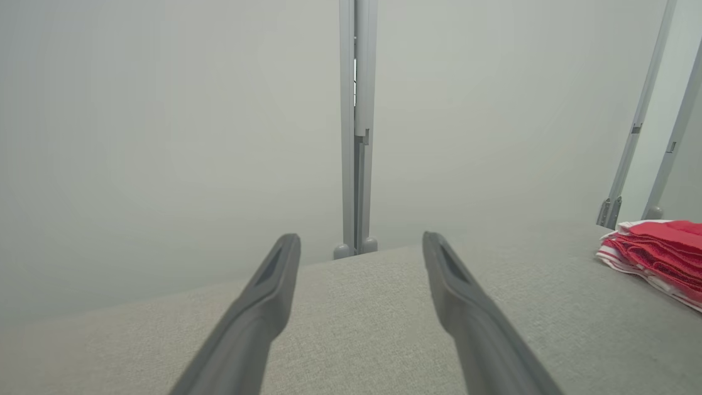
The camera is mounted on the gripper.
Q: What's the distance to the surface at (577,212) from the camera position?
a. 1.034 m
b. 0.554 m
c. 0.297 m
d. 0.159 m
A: a. 1.034 m
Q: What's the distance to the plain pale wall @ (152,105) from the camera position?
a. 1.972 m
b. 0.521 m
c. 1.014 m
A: b. 0.521 m
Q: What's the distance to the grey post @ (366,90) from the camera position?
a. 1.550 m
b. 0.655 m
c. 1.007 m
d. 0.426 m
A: b. 0.655 m
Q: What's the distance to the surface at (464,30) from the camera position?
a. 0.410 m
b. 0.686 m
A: b. 0.686 m
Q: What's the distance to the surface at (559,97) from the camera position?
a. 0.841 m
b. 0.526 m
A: a. 0.841 m
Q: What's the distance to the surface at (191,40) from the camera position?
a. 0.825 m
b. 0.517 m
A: b. 0.517 m
